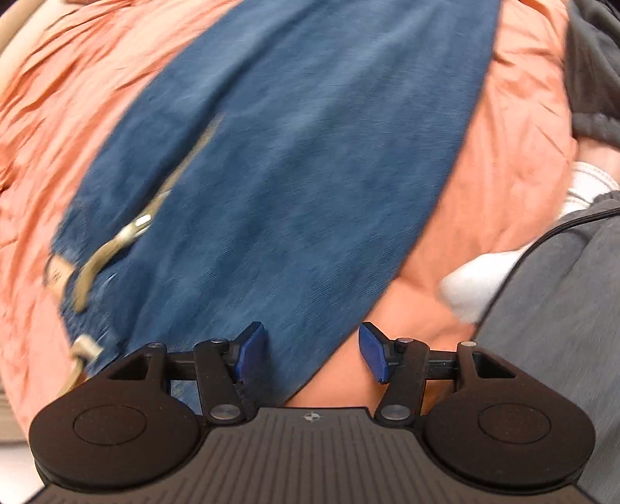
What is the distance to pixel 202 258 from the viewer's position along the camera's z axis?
7.40 inches

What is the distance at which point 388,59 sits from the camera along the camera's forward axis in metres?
0.20

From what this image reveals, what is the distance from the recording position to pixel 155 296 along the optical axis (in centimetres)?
18.6

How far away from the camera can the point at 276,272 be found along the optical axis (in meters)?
0.18

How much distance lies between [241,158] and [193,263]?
0.08 meters

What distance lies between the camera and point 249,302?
0.584 ft

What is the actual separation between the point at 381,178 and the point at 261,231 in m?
0.09

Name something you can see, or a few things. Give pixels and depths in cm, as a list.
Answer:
- belt (128,236): 21.2 cm

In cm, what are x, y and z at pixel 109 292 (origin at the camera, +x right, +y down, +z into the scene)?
(-17.4, 2.9, 20.4)

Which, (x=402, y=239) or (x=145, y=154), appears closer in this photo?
(x=402, y=239)

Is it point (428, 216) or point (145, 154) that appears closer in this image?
point (428, 216)

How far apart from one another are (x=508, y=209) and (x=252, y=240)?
0.18 m

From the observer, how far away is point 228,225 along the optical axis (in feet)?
0.63

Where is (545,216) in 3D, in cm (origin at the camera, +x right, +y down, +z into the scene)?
(17.0, -3.1, 15.3)

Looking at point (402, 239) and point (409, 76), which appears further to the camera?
point (409, 76)

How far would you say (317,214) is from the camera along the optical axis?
18.8cm

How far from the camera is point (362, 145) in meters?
0.20

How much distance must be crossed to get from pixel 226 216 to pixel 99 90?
1.797 feet
